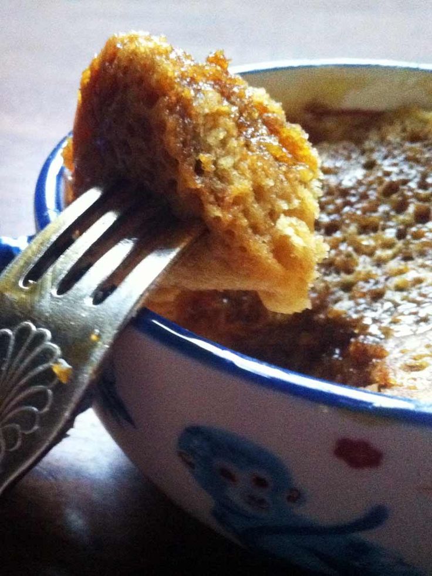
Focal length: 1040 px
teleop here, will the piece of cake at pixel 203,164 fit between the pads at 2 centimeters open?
no
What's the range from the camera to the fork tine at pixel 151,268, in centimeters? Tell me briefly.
Somewhere near 16.9 centimeters.
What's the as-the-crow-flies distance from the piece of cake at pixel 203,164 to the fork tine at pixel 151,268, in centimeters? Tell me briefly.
About 2.1 centimeters apart.
